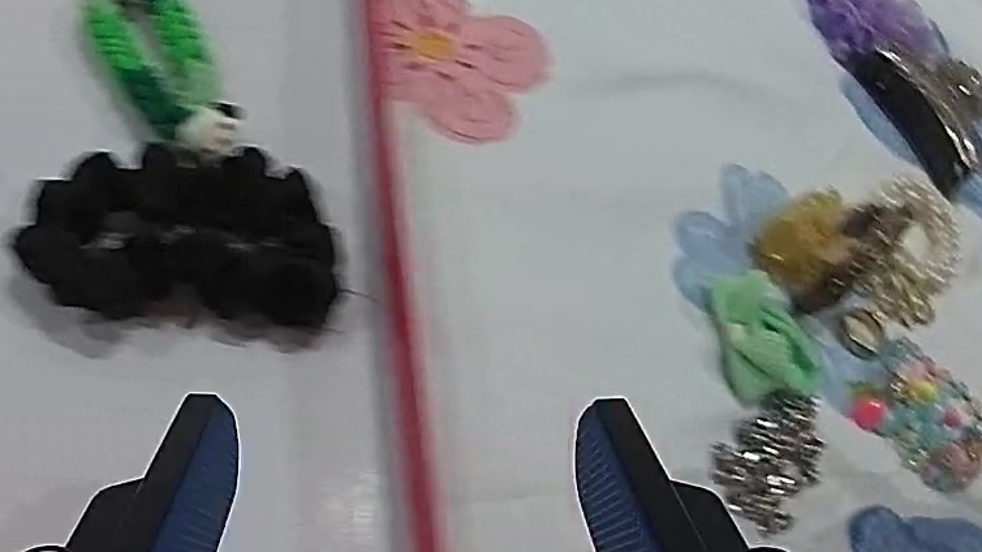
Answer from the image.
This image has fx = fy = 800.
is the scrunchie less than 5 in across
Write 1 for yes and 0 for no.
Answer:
1
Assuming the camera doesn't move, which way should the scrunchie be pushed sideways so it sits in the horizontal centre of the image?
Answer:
right
